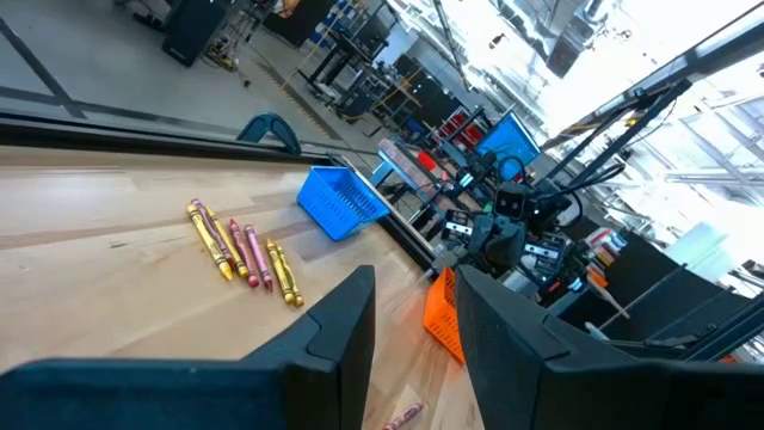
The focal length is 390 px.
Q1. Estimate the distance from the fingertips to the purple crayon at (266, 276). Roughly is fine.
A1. 30 centimetres from the fingertips.

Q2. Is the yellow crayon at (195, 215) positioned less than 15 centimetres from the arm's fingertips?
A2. no

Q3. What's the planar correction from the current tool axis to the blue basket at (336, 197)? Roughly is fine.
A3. The in-plane displacement from the gripper axis to the blue basket at (336, 197) amounts to 8 centimetres left and 10 centimetres down.

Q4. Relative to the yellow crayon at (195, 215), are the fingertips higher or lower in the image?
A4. In the image, the fingertips appear lower than the yellow crayon at (195, 215).

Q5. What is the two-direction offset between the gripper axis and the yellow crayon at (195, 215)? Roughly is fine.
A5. Move the gripper 19 centimetres left and 7 centimetres down.

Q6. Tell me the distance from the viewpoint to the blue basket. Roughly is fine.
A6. It's roughly 55 centimetres from the lens.

